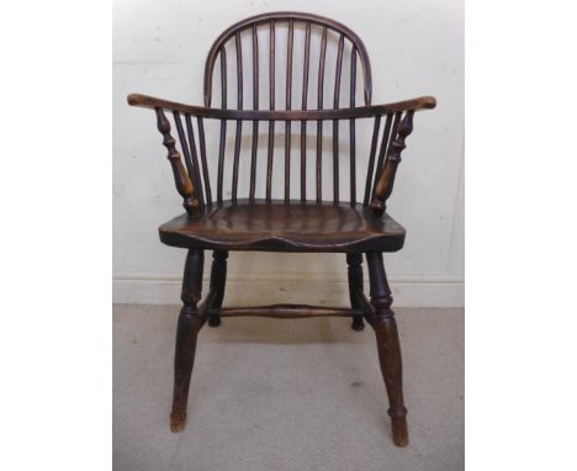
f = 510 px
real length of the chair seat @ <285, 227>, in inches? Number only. 17.3
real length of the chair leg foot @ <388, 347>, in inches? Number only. 14.4
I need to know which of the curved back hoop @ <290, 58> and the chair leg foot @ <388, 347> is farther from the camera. curved back hoop
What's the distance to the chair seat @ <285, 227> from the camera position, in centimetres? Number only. 93.7
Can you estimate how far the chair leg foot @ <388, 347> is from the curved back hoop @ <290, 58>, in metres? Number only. 0.748
